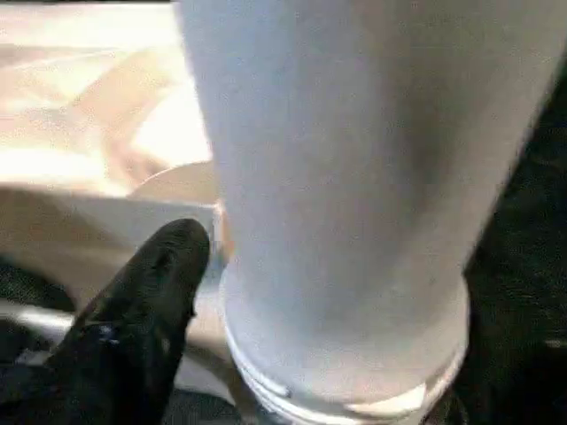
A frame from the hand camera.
The estimated depth of the point at (530, 172) from the camera is 8 in.
The camera depth at the point at (520, 200) is 7 in.
From the lens, the point at (500, 237) is about 7 in away.
